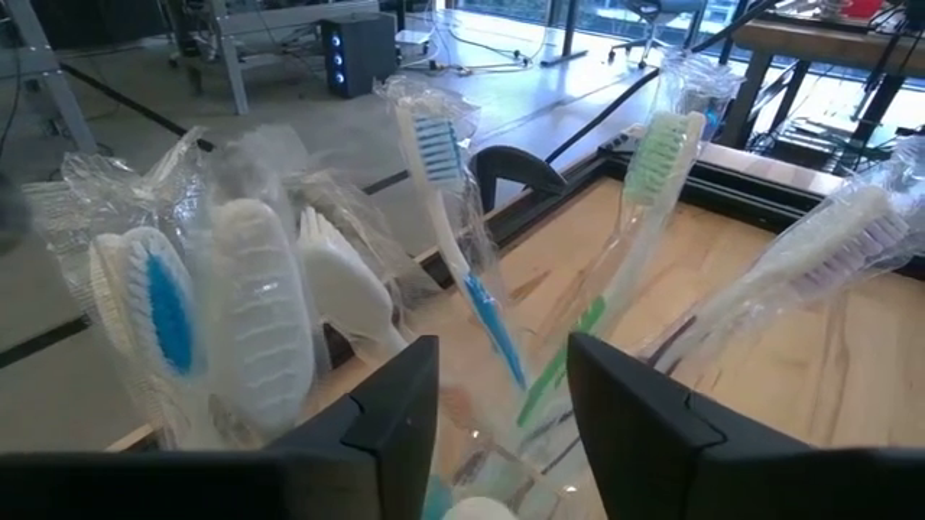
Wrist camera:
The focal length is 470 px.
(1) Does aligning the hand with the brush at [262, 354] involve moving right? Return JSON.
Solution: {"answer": false}
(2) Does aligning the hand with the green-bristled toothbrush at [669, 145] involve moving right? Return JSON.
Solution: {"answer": true}
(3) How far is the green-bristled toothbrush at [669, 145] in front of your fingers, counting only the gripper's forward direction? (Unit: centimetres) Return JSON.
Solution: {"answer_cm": 4.4}
